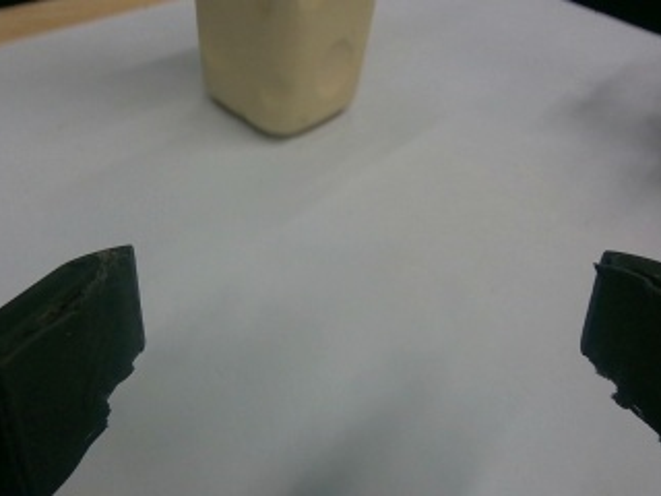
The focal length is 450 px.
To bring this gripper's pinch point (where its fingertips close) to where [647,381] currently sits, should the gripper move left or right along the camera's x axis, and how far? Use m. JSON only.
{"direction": "right", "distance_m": 0.044}

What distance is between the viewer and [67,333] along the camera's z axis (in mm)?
63

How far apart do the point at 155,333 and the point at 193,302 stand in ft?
0.07

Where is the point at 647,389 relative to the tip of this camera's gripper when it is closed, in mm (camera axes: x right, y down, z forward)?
(44, 15, -41)

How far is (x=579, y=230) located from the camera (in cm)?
26.2

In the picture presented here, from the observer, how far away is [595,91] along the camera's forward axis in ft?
1.25

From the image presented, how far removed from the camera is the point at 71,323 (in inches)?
2.50

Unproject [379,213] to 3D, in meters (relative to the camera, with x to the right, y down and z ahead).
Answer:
(0.026, -0.019, 0.247)

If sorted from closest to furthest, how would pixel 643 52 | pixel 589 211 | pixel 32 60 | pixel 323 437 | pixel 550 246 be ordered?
1. pixel 323 437
2. pixel 550 246
3. pixel 589 211
4. pixel 32 60
5. pixel 643 52

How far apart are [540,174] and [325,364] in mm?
199

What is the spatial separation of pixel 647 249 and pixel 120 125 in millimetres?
316

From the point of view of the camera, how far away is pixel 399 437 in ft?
0.56

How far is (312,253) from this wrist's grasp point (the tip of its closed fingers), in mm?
110

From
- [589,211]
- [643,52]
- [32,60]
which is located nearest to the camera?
[589,211]

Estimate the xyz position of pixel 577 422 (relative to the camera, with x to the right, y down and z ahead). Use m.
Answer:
(0.101, 0.071, 0.184)

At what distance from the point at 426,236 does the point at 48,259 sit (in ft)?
0.60

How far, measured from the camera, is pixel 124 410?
0.16 m

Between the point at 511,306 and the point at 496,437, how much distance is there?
0.216 ft

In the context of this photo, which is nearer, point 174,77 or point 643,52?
point 174,77

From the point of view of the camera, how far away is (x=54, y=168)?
0.23m

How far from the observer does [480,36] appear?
42.0 cm

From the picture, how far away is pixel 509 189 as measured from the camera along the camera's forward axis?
277mm

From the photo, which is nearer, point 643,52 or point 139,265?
point 139,265

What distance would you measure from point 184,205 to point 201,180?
0.068 feet

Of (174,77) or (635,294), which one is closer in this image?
(635,294)

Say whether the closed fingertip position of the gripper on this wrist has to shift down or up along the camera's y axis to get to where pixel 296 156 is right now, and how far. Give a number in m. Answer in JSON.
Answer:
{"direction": "up", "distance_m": 0.063}

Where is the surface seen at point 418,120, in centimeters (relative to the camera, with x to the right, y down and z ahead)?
(6.1, -8.8, 31.3)
